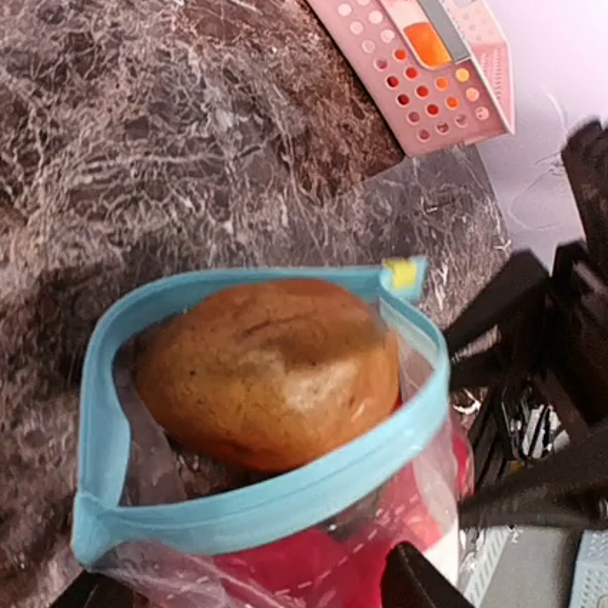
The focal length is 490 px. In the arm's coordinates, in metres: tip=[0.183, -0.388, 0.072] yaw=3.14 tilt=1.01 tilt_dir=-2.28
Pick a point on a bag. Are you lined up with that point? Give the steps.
Bag: at (269, 565)
Spot straight below the gripper: (258, 570)
Gap right in the picture ≈ 0.001 m
Gap up in the picture ≈ 0.001 m
Picture right, in the arm's axes = (cos(yaw), sin(yaw)) = (cos(3.14), sin(3.14)) = (-1.000, 0.002)
Picture up, in the arm's axes = (-sin(yaw), cos(yaw)) = (-0.002, -1.000)
Move = gap right × picture right + gap up × picture up = 0.001 × (-1.000, 0.002) + 0.001 × (-0.002, -1.000) = (-0.001, -0.001) m
Target = tip + move = (0.183, -0.388) + (-0.001, -0.001) = (0.182, -0.389) m
Distance to move = √((-0.001)² + (-0.001)²) = 0.001 m
Lined up (within 0.02 m)? 0.001 < 0.02, so yes
